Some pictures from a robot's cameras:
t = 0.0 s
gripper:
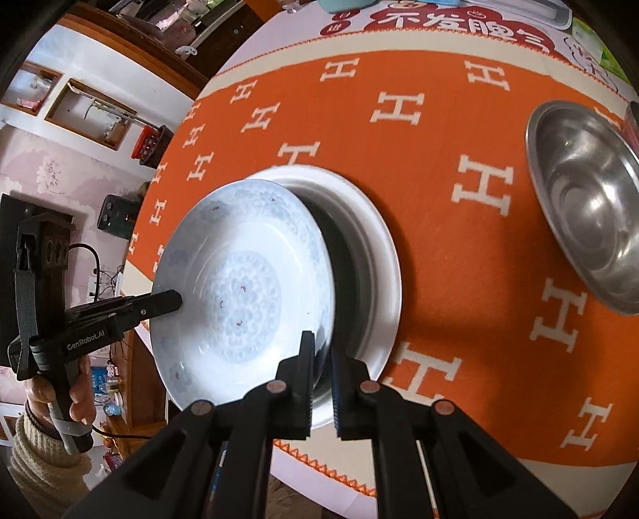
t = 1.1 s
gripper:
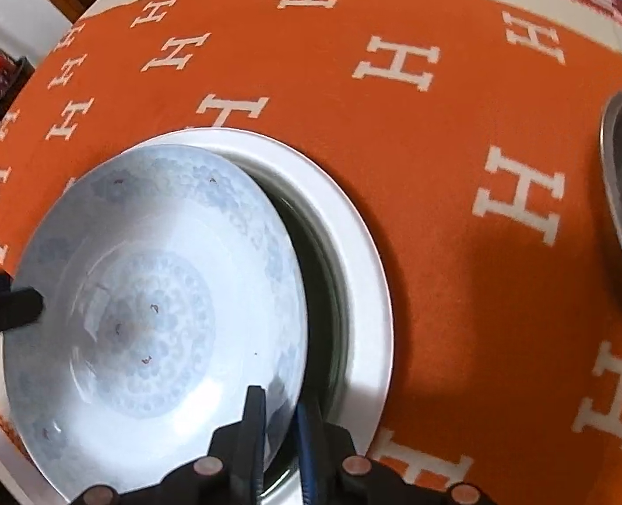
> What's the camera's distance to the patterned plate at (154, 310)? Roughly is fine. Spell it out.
sixteen centimetres
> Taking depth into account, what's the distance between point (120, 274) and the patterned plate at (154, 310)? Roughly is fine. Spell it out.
three centimetres
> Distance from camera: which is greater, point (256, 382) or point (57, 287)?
point (57, 287)
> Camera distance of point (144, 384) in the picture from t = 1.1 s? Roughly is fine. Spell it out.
fifteen centimetres
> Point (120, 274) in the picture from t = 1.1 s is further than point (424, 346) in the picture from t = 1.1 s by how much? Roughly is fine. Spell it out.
two centimetres
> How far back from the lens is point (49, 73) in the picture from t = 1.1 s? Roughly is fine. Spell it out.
thirty-one centimetres
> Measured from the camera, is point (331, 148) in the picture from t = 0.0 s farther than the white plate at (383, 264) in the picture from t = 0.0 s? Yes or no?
yes
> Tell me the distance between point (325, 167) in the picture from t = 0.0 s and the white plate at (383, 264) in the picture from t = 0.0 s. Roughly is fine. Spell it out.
eleven centimetres
